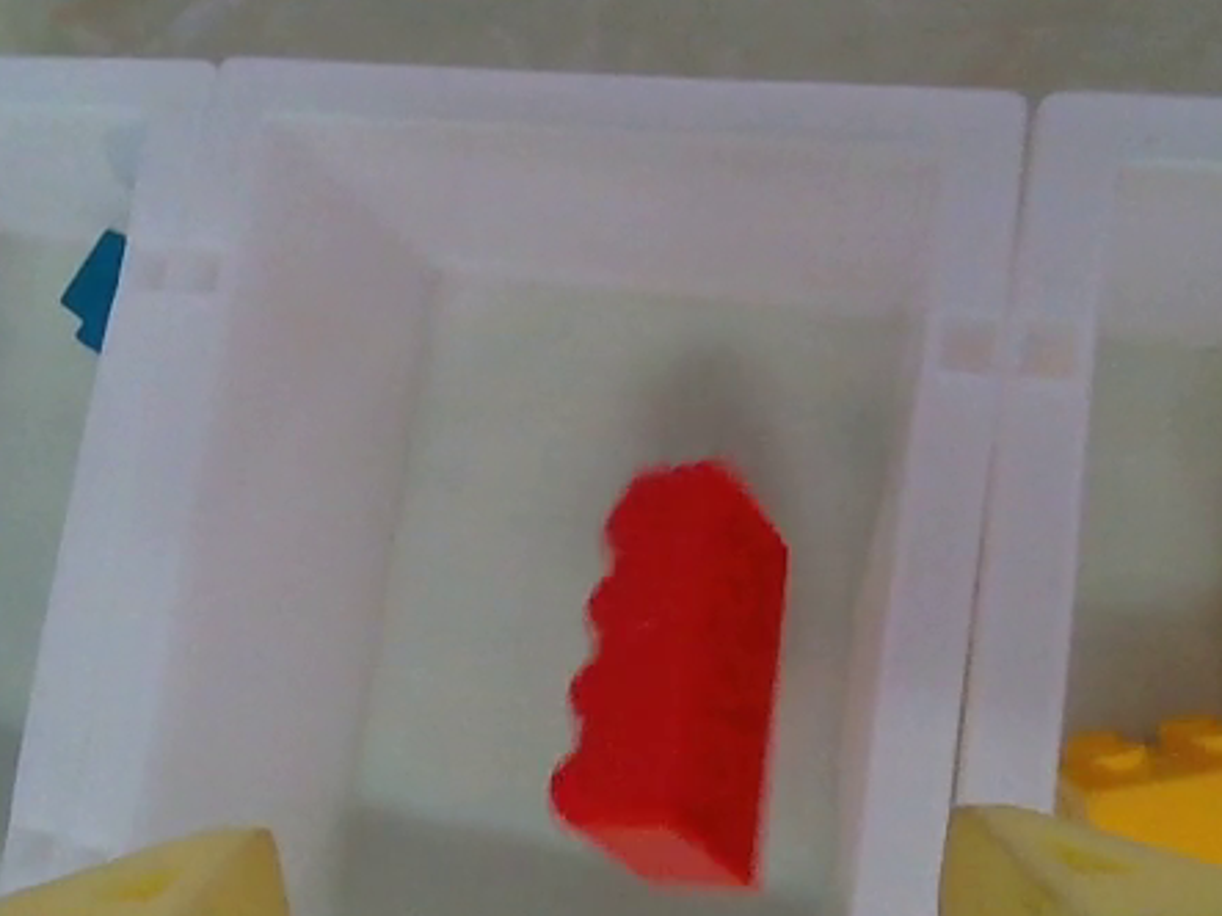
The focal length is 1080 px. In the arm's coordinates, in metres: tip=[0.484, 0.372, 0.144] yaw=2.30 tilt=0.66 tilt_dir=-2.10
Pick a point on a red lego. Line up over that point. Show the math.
Red lego: pixel (674, 680)
Where the gripper would land: (722, 773)
Offset right in the picture ≈ -0.006 m
Offset up in the picture ≈ 0.014 m
Picture right, in the arm's axes = (cos(yaw), sin(yaw)) = (cos(2.30), sin(2.30)) = (-0.666, 0.746)
Picture up, in the arm's axes = (-sin(yaw), cos(yaw)) = (-0.746, -0.666)
Move = offset right × picture right + offset up × picture up = -0.006 × (-0.666, 0.746) + 0.014 × (-0.746, -0.666) = (-0.006, -0.014) m
New position = tip + move = (0.484, 0.372) + (-0.006, -0.014) = (0.478, 0.358) m
Distance to move = √((-0.006)² + (-0.014)²) = 0.015 m
Lined up to begin with (within 0.02 m)? 0.015 < 0.02, so yes
